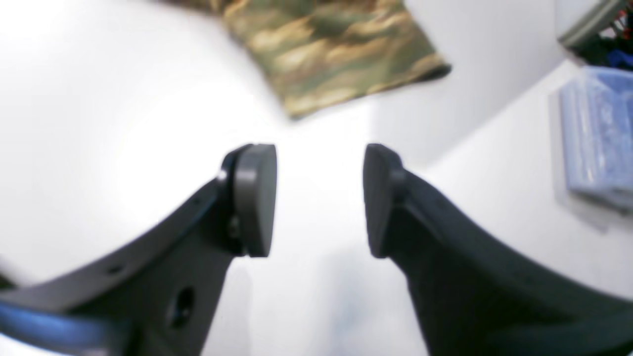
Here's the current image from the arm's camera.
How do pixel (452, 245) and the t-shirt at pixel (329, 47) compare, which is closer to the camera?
pixel (452, 245)
